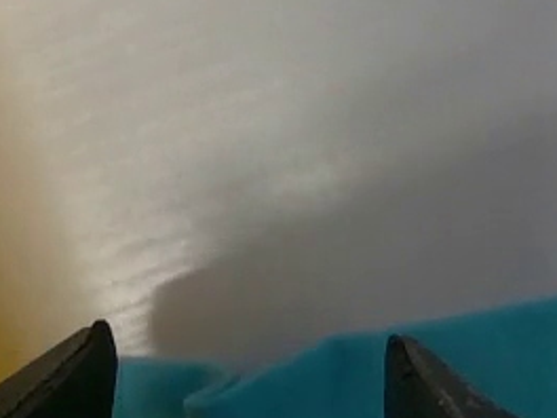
1. For this image, determine the depth of the spot at pixel (401, 305). Measure in inches. Roughly is fine. Tell me briefly.
Somewhere near 6 inches.
2. Find the real distance, not the image one, between the spot at pixel (401, 305) and the spot at pixel (72, 402). Measure in inches. Roughly is fine. Tell me briefly.
approx 3 inches
3. Between the spot at pixel (361, 279) and the spot at pixel (72, 402), which is nearer the lens? Tell me briefly.
The spot at pixel (72, 402).
4. How far from the camera would you say the spot at pixel (437, 17) is? Measure in inches. Roughly is fine. Tell me briefly.
That's 6 inches.
5. Find the depth of the spot at pixel (385, 85). Measure in inches. Roughly is fine. Tell me briefly.
Close to 6 inches.
6. how far between the spot at pixel (89, 250) and the spot at pixel (361, 279)
Measure in inches. Roughly is fine. Tell me briefly.
2 inches
